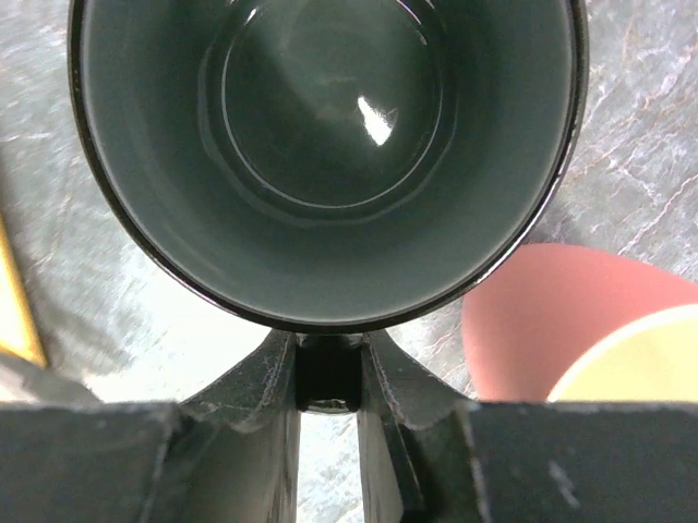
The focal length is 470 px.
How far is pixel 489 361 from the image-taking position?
0.17 metres

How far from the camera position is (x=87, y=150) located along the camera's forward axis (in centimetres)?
8.4

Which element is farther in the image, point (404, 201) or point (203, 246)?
point (404, 201)

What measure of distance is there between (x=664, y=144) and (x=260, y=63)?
0.18m

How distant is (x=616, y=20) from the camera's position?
0.631ft

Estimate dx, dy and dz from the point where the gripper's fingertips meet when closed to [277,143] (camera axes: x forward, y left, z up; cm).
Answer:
(0.8, 1.8, 5.8)

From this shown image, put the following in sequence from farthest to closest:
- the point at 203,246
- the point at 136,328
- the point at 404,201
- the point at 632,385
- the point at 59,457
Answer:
1. the point at 136,328
2. the point at 632,385
3. the point at 404,201
4. the point at 203,246
5. the point at 59,457

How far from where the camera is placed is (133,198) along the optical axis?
0.301 ft

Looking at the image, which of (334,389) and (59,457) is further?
(334,389)

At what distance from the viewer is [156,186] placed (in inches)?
3.98

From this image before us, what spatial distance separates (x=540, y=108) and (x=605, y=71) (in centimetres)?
13.3

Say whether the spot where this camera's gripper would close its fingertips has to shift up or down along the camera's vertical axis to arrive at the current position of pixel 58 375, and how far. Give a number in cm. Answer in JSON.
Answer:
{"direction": "down", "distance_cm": 3.3}

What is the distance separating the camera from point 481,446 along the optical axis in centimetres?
3.3

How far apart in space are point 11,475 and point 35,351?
8.47 inches

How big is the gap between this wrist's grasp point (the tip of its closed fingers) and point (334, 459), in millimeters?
128

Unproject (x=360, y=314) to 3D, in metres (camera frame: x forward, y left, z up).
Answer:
(0.099, -0.002, -0.011)

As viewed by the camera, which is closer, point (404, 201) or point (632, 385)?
point (404, 201)

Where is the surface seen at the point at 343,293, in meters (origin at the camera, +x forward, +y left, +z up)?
(0.107, 0.001, -0.007)

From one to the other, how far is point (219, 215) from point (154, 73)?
0.121ft

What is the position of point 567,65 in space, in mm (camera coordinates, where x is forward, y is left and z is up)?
(85, -39, 35)

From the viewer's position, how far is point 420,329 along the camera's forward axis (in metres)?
0.23

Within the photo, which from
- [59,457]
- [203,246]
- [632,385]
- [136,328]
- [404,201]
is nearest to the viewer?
[59,457]

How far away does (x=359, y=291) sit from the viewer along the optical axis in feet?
0.35

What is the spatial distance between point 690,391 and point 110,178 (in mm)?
190

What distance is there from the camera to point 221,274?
10.0 cm

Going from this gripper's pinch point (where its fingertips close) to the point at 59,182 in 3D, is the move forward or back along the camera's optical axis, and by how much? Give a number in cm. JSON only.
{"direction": "forward", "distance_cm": 4.8}

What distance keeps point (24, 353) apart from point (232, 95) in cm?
15.4
